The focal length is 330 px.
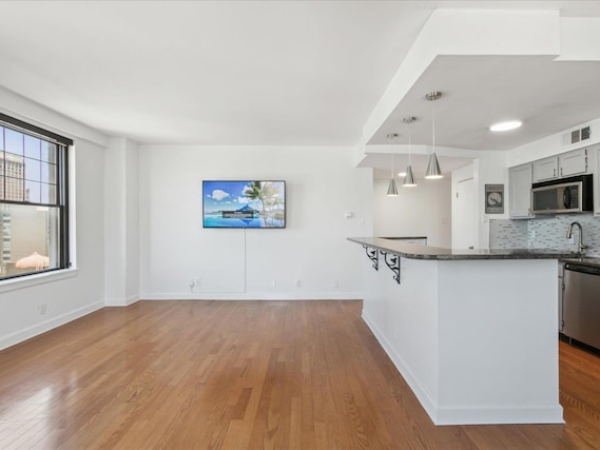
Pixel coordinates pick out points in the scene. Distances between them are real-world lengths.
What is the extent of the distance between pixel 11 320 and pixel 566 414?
505 centimetres

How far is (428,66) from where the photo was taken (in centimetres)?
210

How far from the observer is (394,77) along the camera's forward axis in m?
2.86

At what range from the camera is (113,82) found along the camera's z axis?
10.4 feet

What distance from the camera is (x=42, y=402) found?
246cm

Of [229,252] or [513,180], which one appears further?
[229,252]

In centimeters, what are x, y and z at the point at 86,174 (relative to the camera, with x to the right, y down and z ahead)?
(-303, -72, 488)

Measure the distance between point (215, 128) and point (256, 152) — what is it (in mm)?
1099

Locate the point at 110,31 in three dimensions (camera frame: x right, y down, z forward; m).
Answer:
(-1.30, -1.34, 2.35)

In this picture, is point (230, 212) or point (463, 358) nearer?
point (463, 358)

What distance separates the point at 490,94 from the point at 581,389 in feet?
7.81

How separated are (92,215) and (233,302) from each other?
245 centimetres

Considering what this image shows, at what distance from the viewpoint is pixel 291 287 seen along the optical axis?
5.57 m

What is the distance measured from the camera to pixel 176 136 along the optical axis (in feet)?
16.6

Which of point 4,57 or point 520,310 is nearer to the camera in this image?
point 520,310

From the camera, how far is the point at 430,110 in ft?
9.54

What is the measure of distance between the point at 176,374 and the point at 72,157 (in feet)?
11.4

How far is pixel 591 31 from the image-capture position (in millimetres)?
2006

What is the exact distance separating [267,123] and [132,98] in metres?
1.55

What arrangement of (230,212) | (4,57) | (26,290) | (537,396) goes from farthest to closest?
1. (230,212)
2. (26,290)
3. (4,57)
4. (537,396)

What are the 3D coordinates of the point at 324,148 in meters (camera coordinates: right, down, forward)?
(0.42, -1.29, 5.56)

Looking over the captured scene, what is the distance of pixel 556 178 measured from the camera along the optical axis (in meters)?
3.77

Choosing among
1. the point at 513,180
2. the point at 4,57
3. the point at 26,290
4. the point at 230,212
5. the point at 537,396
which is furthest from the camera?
the point at 230,212
